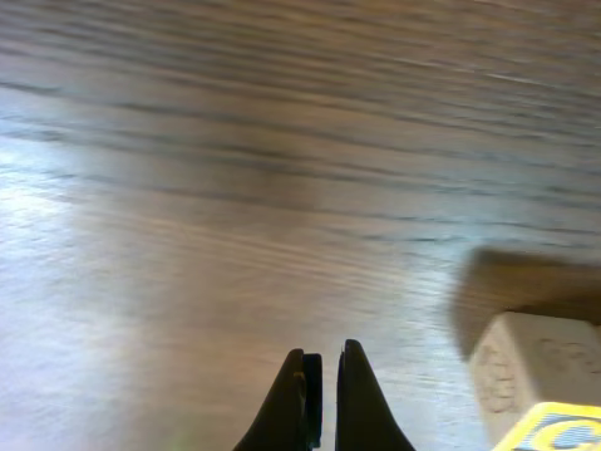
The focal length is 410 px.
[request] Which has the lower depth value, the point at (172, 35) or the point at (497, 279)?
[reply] The point at (172, 35)
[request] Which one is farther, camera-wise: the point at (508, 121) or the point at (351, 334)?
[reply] The point at (351, 334)
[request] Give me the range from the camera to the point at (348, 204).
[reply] 10.3 cm
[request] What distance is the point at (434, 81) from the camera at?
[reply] 8.4 cm
